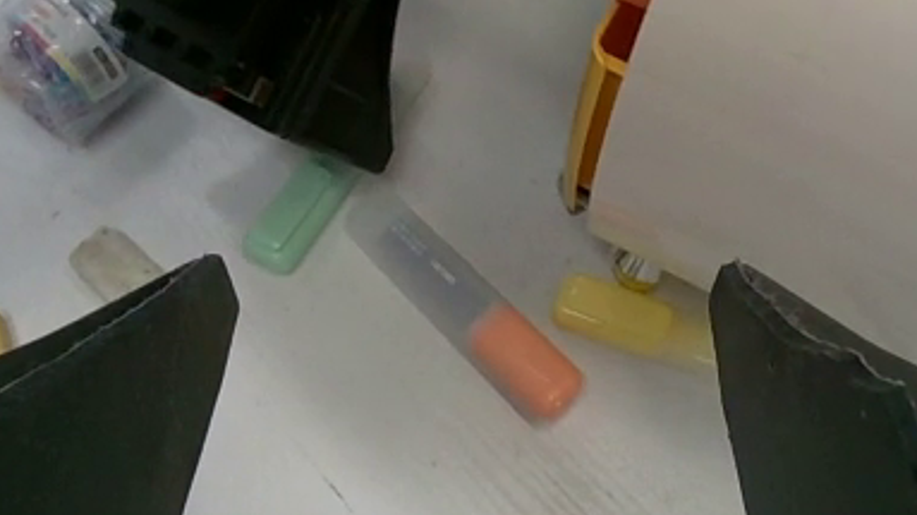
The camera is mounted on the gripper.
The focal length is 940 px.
1. If the orange highlighter seen at (458, 300) were knocked directly away from the yellow highlighter seen at (597, 310), would it slide toward the right or left edge of the picture?
left
2. Would choosing the yellow highlighter seen at (597, 310) be an error if the request was for whichever of the yellow highlighter seen at (597, 310) and the orange highlighter seen at (458, 300) is further right in the image?
no
